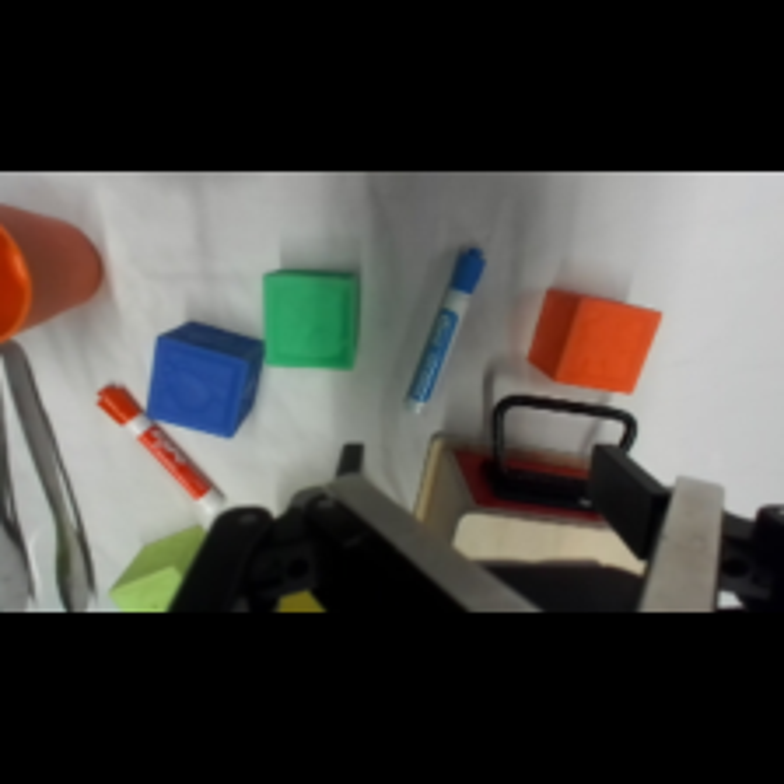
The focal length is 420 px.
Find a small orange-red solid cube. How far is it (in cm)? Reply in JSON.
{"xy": [579, 341], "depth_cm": 26.4}
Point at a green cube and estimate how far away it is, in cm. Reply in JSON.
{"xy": [313, 320], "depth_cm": 25.5}
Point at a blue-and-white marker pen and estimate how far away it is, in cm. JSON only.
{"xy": [470, 267], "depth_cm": 28.4}
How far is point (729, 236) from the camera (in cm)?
29.6
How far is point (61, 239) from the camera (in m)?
0.249
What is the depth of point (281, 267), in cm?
29.2
